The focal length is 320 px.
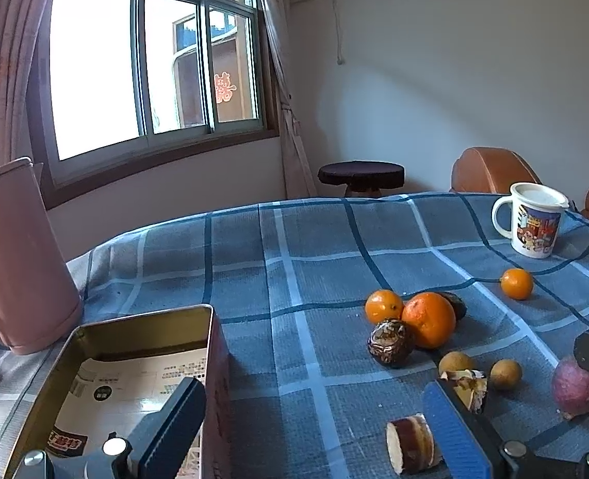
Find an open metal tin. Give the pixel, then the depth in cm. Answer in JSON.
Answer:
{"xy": [124, 404], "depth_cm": 20.8}

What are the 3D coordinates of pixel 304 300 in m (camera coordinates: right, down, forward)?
(0.010, 0.064, 0.329)

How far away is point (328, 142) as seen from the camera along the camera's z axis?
265.5 centimetres

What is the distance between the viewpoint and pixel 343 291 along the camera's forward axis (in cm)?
34.1

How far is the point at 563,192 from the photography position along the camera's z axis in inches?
76.17

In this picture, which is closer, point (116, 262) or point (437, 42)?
point (116, 262)

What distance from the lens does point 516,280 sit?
11.46 inches

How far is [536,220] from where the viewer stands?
0.363 metres

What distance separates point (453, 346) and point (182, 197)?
60.31 inches

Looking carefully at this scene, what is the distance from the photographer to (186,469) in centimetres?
15.5

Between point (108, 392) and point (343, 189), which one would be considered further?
point (343, 189)

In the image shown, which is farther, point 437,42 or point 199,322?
point 437,42

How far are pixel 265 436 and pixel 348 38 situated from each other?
2780 millimetres

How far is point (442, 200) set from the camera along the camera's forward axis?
0.479 m

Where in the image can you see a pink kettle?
(0,260)

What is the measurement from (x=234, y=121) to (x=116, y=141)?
95.5 cm

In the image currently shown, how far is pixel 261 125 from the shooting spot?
235.1cm

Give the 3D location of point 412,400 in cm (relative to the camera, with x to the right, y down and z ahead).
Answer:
(8.5, 11.3, 19.5)

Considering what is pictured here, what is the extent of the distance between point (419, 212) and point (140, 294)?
419 millimetres
